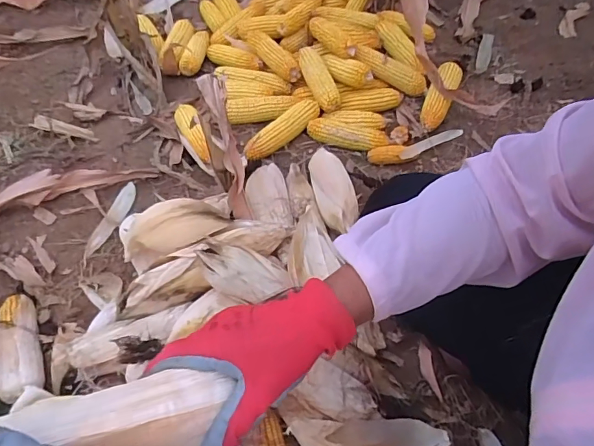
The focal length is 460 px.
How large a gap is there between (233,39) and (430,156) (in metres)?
0.636

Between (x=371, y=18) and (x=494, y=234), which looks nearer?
(x=494, y=234)

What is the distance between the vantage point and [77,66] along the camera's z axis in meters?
1.275

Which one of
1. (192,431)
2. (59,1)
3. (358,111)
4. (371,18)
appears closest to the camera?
(192,431)

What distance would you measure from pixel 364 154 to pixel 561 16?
0.883 meters

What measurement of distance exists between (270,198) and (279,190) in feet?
0.110

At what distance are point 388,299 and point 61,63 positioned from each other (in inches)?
50.07

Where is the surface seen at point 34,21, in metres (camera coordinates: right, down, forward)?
(-0.828, -0.637, 1.449)

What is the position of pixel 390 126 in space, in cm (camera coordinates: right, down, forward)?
(21.6, -22.2, 105.9)

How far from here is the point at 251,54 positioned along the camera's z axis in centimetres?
120.2

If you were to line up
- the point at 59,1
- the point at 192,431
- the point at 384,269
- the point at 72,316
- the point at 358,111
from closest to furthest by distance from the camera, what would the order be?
the point at 192,431
the point at 384,269
the point at 72,316
the point at 358,111
the point at 59,1

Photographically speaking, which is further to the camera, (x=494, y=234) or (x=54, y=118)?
(x=54, y=118)

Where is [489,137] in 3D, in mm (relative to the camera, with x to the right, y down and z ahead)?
(448, -199, 1070)

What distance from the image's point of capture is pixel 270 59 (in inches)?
46.25

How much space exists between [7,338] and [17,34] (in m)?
0.954

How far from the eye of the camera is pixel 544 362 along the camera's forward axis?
0.340 meters

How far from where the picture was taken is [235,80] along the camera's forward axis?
1.159m

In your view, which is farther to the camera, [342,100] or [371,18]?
[371,18]

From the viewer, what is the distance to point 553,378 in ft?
1.078

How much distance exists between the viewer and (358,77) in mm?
1093

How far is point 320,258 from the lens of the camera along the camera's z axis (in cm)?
75.0

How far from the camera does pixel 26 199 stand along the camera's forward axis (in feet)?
3.078

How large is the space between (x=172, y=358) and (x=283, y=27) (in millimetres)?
1100
